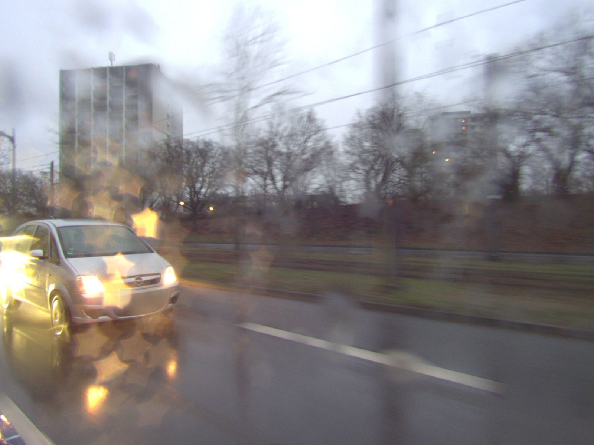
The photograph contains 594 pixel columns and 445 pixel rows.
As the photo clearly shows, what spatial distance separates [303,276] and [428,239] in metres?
20.2

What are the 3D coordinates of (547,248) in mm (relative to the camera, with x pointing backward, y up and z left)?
(-22655, -1487, -14681)

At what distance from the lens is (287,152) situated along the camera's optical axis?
39218 millimetres

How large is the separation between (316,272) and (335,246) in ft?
57.6

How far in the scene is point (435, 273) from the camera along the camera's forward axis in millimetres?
10181

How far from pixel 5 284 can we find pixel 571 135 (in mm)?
33263

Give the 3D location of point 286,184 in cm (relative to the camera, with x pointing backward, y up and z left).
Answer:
(-3588, 358, 105)

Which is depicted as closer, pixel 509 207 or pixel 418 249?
pixel 418 249

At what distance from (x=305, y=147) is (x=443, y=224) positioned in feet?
43.3

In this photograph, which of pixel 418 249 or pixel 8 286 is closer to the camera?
pixel 8 286

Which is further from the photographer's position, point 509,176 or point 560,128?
point 509,176

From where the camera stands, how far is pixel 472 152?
2625 centimetres

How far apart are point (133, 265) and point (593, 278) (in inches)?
414

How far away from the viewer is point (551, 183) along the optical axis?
29.8m

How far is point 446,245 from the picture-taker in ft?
84.6

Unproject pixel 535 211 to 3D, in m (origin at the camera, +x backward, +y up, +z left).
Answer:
(-27.70, 0.74, -17.08)

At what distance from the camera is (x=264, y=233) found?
1445 inches

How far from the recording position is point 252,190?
4824 cm

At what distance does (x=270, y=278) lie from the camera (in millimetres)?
9438

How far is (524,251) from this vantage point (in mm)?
21553

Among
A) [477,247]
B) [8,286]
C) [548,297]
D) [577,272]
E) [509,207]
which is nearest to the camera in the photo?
[8,286]

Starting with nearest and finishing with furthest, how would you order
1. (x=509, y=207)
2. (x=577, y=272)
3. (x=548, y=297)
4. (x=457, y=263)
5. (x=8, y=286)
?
1. (x=8, y=286)
2. (x=548, y=297)
3. (x=577, y=272)
4. (x=457, y=263)
5. (x=509, y=207)

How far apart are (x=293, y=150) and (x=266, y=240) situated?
8.89 m
